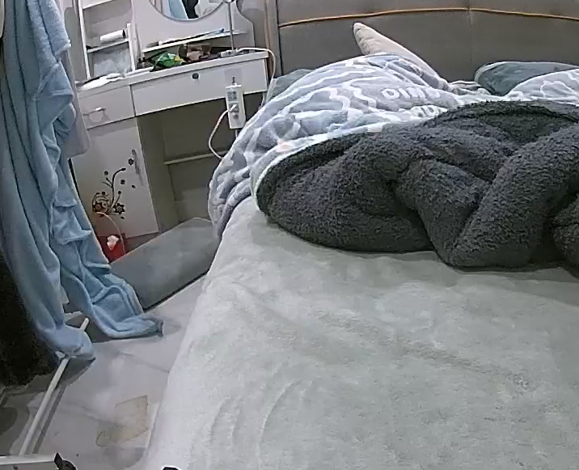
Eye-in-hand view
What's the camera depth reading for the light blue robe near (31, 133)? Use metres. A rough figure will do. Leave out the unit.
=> 1.1
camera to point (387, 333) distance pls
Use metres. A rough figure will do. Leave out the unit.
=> 0.4
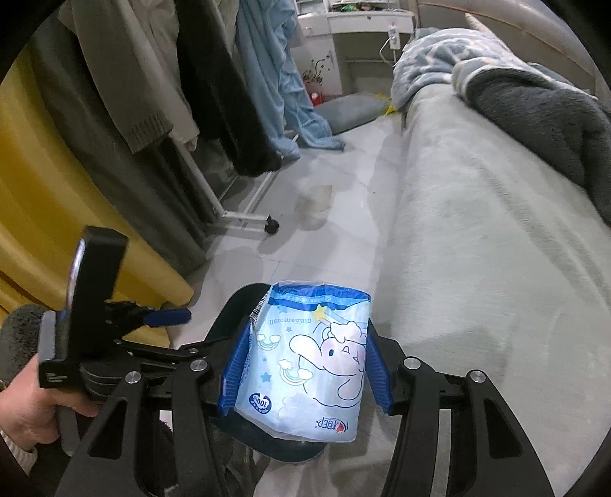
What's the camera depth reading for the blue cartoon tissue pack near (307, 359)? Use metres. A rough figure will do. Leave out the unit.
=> 0.1
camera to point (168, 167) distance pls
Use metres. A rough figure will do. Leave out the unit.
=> 0.6
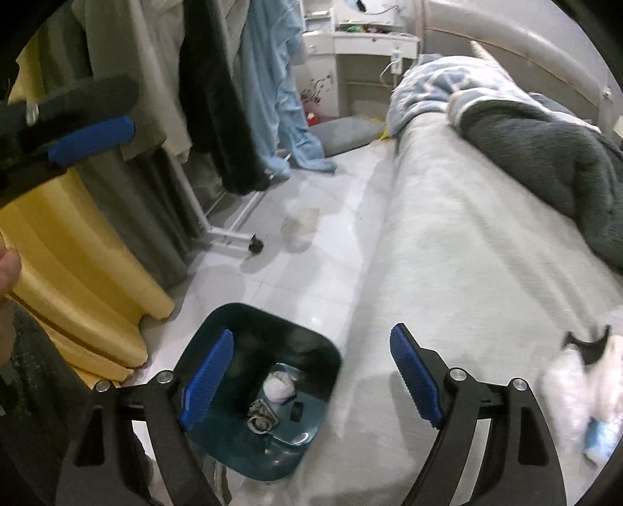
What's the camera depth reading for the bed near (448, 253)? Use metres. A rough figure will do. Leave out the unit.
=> 0.2
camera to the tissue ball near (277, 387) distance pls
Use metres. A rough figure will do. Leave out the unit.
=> 0.5
